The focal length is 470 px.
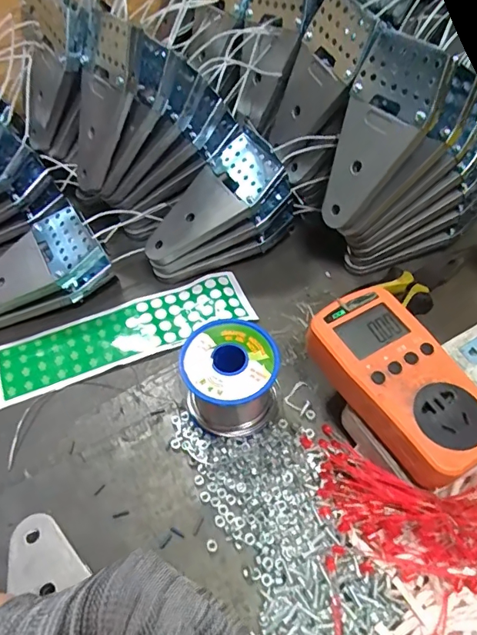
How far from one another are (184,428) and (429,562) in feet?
0.590

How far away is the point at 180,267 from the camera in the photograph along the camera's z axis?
0.432 meters

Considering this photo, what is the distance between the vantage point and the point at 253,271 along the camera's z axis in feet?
1.521

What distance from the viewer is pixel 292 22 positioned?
0.402 meters

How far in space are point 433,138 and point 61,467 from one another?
358 millimetres

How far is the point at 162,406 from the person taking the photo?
0.363 m

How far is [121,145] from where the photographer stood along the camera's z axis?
395 millimetres

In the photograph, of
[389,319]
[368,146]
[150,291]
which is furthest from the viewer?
[150,291]

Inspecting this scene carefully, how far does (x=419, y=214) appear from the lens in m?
0.406

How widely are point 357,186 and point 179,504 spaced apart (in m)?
0.269

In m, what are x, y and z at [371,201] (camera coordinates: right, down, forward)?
(0.104, -0.091, 0.369)

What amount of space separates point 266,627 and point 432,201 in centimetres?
34.0

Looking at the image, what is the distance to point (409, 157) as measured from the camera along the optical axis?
1.134 ft

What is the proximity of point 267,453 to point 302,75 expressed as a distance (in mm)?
313

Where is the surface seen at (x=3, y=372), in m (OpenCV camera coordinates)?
(-0.190, 0.045, 0.380)

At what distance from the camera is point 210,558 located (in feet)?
0.978

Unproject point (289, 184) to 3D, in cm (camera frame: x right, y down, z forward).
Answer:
(4.7, -12.2, 42.8)

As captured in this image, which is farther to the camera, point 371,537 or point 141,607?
point 371,537

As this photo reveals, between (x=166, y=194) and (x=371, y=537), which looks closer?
(x=371, y=537)

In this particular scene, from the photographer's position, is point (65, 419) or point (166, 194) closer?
point (65, 419)

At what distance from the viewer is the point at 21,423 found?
35.5cm

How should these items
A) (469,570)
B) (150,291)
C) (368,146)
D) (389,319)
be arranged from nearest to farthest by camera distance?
(469,570), (389,319), (368,146), (150,291)

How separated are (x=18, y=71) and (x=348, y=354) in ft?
1.359
